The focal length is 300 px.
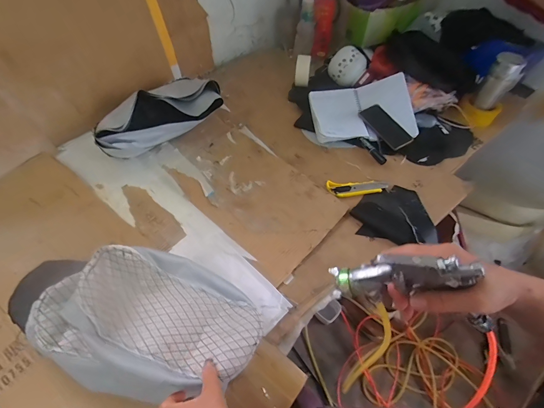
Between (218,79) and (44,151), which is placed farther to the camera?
(218,79)

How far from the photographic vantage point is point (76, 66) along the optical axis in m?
0.761

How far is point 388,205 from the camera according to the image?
715 mm

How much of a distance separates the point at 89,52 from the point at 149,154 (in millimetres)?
286

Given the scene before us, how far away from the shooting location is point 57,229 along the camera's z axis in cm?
69.9

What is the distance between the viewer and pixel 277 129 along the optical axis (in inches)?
34.36

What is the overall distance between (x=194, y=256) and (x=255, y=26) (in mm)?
857

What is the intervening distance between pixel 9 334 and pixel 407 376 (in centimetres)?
123.3

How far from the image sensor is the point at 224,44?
1.039m

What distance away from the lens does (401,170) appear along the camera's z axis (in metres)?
0.778

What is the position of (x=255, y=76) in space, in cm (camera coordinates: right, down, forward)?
(-5.6, -43.0, 100.8)

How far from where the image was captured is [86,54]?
2.481 ft

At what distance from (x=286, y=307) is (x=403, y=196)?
0.394 metres

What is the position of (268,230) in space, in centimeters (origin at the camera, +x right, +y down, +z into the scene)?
(-0.9, 6.3, 69.3)

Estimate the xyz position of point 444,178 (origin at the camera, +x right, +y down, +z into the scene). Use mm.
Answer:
(449, -66, 775)

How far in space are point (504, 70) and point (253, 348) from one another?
35.64 inches

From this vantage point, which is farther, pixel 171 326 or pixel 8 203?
pixel 8 203

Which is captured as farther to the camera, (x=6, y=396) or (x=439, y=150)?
(x=439, y=150)

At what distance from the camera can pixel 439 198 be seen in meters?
0.728

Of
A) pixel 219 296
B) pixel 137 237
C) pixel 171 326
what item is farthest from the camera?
pixel 137 237

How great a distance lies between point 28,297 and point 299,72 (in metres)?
0.867

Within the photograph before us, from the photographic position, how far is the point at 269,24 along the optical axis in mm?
1076

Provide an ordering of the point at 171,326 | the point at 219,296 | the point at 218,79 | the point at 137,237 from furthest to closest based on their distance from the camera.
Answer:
1. the point at 218,79
2. the point at 137,237
3. the point at 219,296
4. the point at 171,326
